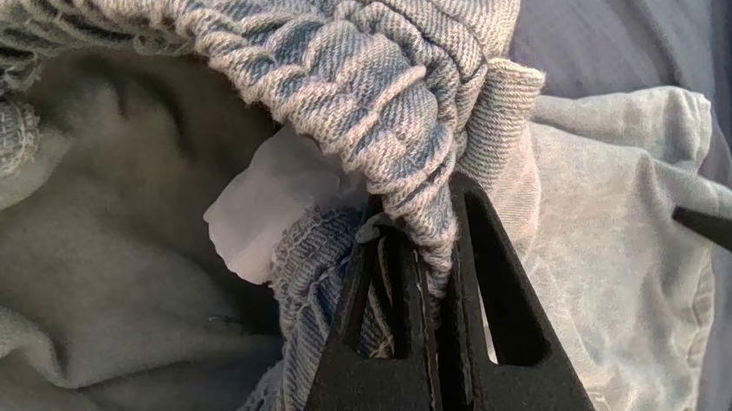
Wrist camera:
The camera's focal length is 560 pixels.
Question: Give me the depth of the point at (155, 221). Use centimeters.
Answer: Maybe 22.7 cm.

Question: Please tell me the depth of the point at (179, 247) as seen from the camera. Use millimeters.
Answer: Estimated at 231 mm.

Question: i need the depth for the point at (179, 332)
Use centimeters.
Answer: Close to 22.5 cm.

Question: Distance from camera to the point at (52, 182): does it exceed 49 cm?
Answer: no

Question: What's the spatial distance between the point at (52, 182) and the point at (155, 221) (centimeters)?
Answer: That's roughly 3.9 cm.

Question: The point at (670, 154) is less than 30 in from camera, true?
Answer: yes

